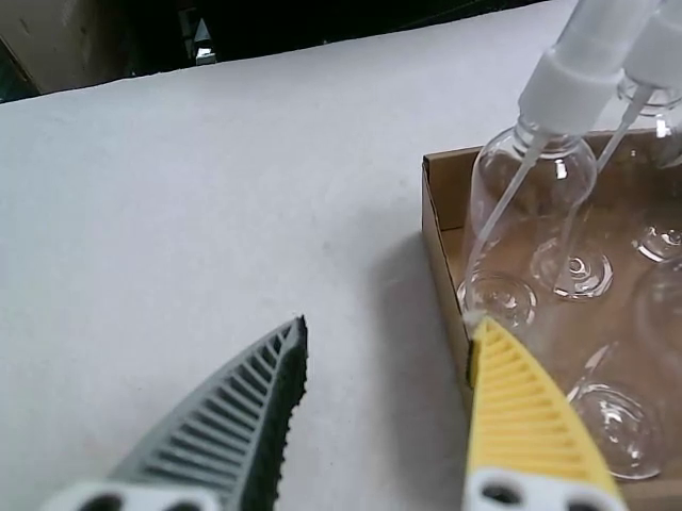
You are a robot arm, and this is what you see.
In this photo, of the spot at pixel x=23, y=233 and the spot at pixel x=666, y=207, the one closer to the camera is the spot at pixel x=666, y=207.
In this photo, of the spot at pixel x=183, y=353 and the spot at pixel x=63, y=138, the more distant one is the spot at pixel x=63, y=138.
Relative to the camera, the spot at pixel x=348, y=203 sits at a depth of 11.3 inches.
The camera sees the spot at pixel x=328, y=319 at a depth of 9.3 inches.
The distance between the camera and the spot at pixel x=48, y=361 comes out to 9.3 inches.
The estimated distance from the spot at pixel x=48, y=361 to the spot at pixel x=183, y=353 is 2.7 inches.
